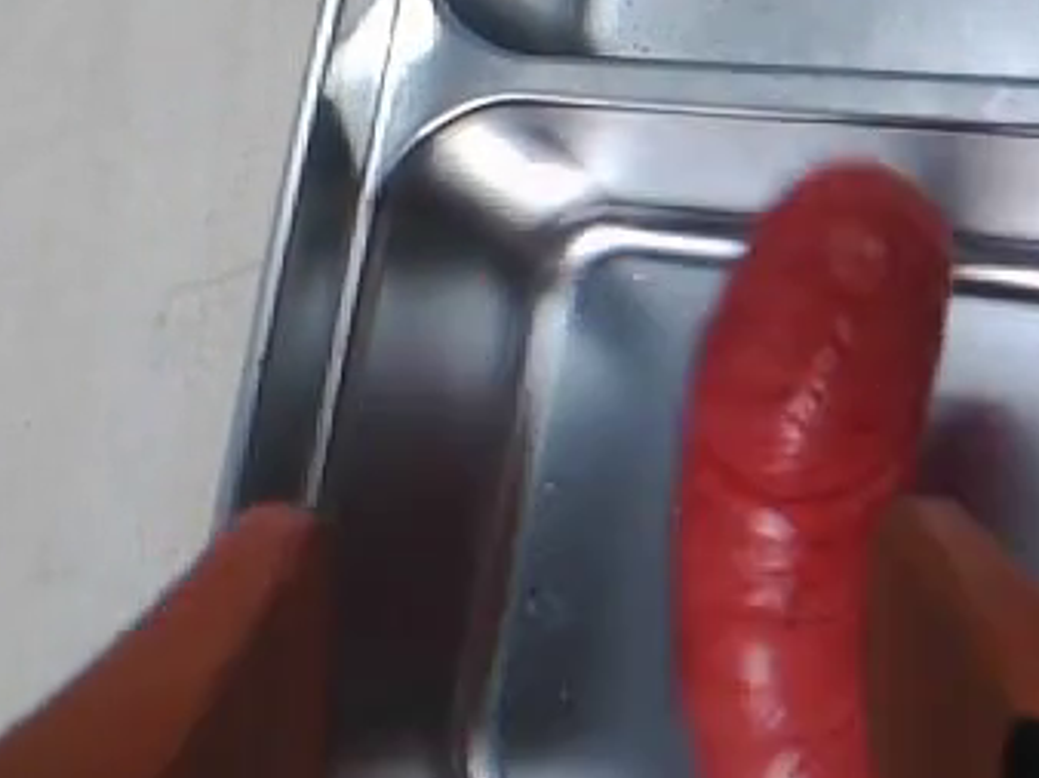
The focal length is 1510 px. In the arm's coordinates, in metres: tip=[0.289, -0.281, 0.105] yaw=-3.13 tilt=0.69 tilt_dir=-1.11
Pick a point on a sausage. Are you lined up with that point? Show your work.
Sausage: at (806, 524)
Spot straight below the gripper: (763, 617)
Gap right in the image: about 0.005 m
Gap up in the image: about 0.011 m
Image right, in the arm's axes = (cos(yaw), sin(yaw)) = (cos(-3.13), sin(-3.13)) = (-1.000, -0.012)
Image up, in the arm's axes = (-sin(yaw), cos(yaw)) = (0.012, -1.000)
Move = gap right * image right + gap up * image up = 0.005 * (-1.000, -0.012) + 0.011 * (0.012, -1.000) = (-0.005, -0.011) m
Goal = tip + move = (0.289, -0.281) + (-0.005, -0.011) = (0.284, -0.292) m
Length of the move = sqrt((-0.005)^2 + (-0.011)^2) = 0.012 m
Lined up (within 0.02 m)? 0.012 < 0.02, so yes
